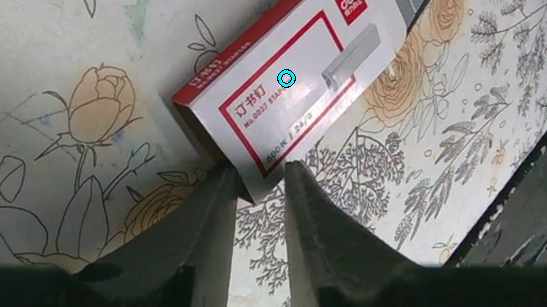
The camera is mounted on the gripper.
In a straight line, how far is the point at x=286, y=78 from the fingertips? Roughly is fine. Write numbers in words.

Three centimetres.

